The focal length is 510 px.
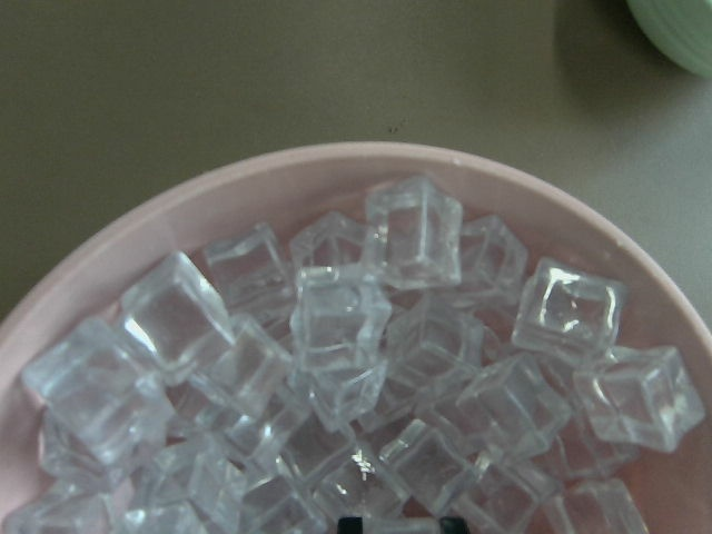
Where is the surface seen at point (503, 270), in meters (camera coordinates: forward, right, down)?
(0.149, 0.042, 0.002)

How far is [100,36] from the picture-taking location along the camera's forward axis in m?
0.211

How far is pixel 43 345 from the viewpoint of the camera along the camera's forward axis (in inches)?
4.44

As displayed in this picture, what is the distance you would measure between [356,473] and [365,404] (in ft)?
0.085

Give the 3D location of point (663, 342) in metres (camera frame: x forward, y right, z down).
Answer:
(0.143, 0.085, 0.021)

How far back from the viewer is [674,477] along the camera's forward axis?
15.6cm

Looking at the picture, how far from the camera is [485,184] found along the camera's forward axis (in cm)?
13.1

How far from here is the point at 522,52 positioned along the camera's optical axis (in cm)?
24.7

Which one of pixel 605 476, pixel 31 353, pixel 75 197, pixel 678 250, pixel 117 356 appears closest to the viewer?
pixel 31 353

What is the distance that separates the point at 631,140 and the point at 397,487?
0.200 m

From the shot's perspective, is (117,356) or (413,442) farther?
(413,442)

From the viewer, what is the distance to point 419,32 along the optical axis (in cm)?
23.8

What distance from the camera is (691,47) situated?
217 mm

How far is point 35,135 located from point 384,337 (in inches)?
6.28

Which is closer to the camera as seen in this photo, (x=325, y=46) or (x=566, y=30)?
(x=325, y=46)

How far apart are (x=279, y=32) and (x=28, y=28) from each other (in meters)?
0.100

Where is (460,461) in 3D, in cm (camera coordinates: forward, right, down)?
(16.6, 3.3, 6.3)

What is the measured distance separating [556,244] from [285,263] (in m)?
0.075

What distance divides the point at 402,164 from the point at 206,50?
136 mm

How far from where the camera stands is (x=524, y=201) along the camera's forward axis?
133mm

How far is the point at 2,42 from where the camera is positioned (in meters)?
0.203

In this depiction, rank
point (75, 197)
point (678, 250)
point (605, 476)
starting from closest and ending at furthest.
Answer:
point (605, 476)
point (75, 197)
point (678, 250)

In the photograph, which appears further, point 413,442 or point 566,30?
point 566,30
